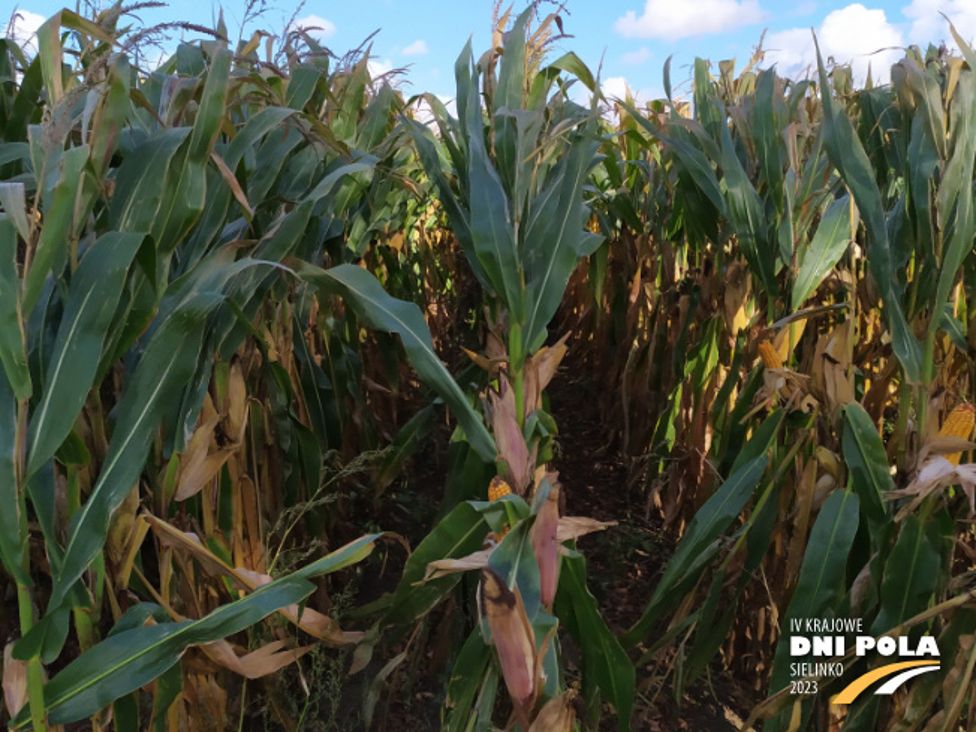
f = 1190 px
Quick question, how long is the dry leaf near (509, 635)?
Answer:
about 0.7 ft
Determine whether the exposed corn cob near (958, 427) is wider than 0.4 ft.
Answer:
no
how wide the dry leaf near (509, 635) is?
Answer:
about 0.2 ft
